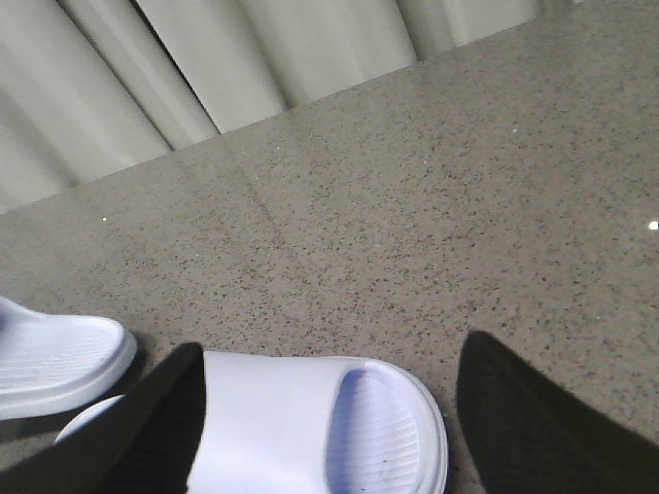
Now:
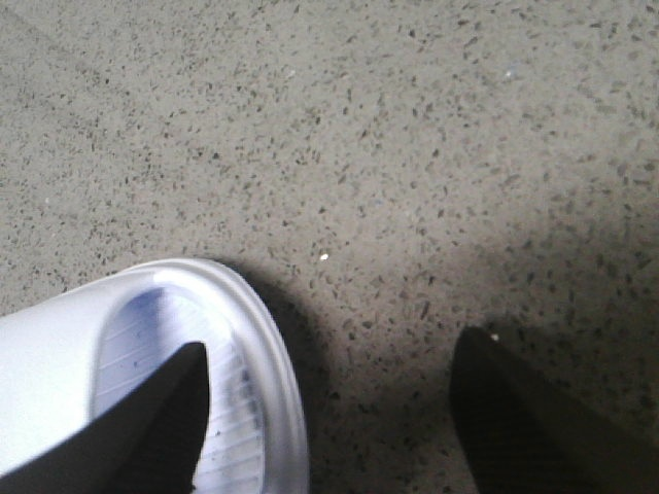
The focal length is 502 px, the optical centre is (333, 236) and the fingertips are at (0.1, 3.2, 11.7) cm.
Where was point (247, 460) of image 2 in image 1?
[406, 475]
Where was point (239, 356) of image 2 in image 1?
[410, 418]
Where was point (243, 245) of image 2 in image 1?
[410, 366]
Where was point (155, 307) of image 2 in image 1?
[356, 382]
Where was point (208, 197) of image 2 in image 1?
[392, 332]
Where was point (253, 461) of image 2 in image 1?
[410, 475]
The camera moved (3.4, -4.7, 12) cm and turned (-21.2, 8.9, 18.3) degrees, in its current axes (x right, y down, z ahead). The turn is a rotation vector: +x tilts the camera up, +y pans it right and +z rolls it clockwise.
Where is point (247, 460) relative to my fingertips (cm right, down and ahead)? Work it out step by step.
Match in image 1: (406, 475)
Lens distortion: small
With the camera's turn undone = (406, 475) rotated by (21.2, -8.9, -18.3) degrees = (361, 255)
Parallax in y = 255 - 460 = -205 px
Pixels from centre = 255 - 236 = 19 px
Depth = (focal length * move down - pixels from centre * move ahead) / parallax = (502 * (-4.7) - 19 * 12) / (-205) = (-2359.4 - 228) / (-205) = -2587.4 / (-205) = 12.6 cm
Right of the camera = (x - centre x) * depth / focal length = (247 - 333) * 12.6 / 502 = -2.2 cm
Down from the camera = (y - centre y) * depth / focal length = (460 - 236) * 12.6 / 502 = 5.6 cm
Offset = (right, down, depth) - fingertips = (-2.2, 5.6, 12.6) - (0.1, 3.2, 11.7) = (-2.3, 2.4, 0.9) cm
Between the fingers? no
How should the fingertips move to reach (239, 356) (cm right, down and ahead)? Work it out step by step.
Match in image 1: (410, 418)
Lens distortion: small
With the camera's turn undone = (410, 418) rotated by (21.2, -8.9, -18.3) degrees = (351, 208)
Parallax in y = 208 - 356 = -148 px
Pixels from centre = 208 - 236 = -28 px
Depth = (focal length * move down - pixels from centre * move ahead) / parallax = (502 * (-4.7) - (-28) * 12) / (-148) = (-2359.4 - (-336)) / (-148) = -2023.4 / (-148) = 13.7 cm
Right of the camera = (x - centre x) * depth / focal length = (239 - 333) * 13.7 / 502 = -2.6 cm
Down from the camera = (y - centre y) * depth / focal length = (356 - 236) * 13.7 / 502 = 3.3 cm
Offset = (right, down, depth) - fingertips = (-2.6, 3.3, 13.7) - (0.1, 3.2, 11.7) = (-2.7, 0.1, 2.0) cm
Between the fingers? no
